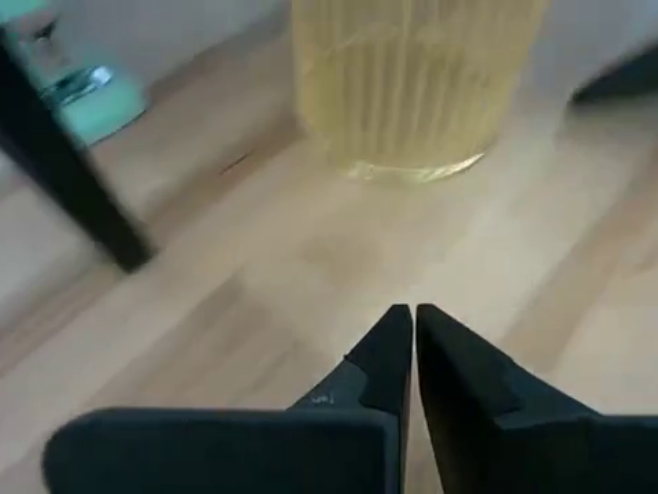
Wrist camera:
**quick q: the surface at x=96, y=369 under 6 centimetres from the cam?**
Nope

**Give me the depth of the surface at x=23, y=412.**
Maybe 11.9 centimetres.

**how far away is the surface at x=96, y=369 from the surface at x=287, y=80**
Roughly 12.5 centimetres.

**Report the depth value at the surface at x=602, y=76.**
Roughly 14.6 centimetres from the viewpoint.

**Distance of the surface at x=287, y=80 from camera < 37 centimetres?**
Yep

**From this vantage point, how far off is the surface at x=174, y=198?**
Roughly 15.3 centimetres.

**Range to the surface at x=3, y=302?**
The depth is 13.4 centimetres.

